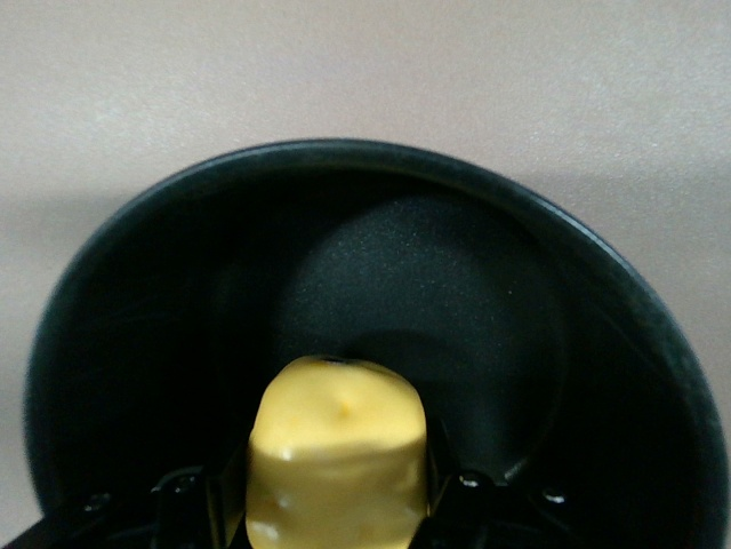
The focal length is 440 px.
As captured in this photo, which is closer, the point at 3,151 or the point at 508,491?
the point at 508,491

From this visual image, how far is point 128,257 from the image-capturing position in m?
0.118

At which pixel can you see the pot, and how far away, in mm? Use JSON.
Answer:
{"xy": [138, 344], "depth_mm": 148}

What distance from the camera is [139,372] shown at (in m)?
0.151

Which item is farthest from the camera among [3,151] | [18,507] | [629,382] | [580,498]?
[18,507]

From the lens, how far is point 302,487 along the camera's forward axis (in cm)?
13.2

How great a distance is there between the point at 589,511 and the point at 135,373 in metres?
0.140

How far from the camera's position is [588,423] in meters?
0.157

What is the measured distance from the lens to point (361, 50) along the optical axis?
163 millimetres

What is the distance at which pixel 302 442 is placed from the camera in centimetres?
13.4

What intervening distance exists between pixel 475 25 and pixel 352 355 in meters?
0.133

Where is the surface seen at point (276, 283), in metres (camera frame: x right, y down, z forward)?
(-0.038, 0.003, 0.184)

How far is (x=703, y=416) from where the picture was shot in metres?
0.085

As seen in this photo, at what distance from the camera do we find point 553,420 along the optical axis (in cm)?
17.8

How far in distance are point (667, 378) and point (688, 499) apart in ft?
0.094

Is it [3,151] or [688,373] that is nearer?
[688,373]

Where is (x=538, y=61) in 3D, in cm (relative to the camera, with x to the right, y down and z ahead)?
(6.0, -7.6, 15.5)

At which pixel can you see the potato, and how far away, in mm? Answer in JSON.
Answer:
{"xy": [337, 452], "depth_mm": 132}

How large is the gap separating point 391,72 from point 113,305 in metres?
0.123
